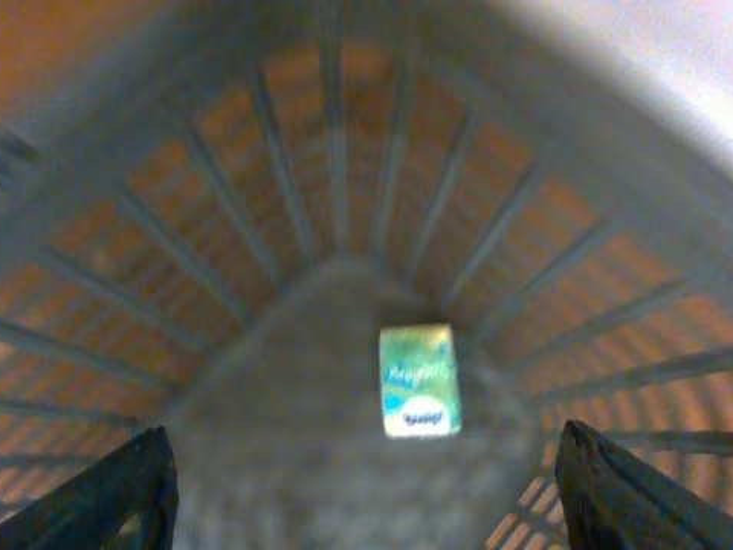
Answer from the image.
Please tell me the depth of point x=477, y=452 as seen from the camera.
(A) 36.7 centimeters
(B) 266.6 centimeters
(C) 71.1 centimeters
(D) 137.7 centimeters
(A) 36.7 centimeters
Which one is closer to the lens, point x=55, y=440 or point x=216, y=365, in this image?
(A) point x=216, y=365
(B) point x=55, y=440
(B) point x=55, y=440
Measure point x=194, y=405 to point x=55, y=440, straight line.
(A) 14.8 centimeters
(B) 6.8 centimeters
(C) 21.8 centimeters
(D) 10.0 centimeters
(D) 10.0 centimeters
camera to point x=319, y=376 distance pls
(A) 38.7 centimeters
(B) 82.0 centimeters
(A) 38.7 centimeters
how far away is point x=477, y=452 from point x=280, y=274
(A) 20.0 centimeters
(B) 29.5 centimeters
(A) 20.0 centimeters
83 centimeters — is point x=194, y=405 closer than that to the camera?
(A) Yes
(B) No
(A) Yes
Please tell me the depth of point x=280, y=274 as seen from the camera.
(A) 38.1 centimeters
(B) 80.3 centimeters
(A) 38.1 centimeters
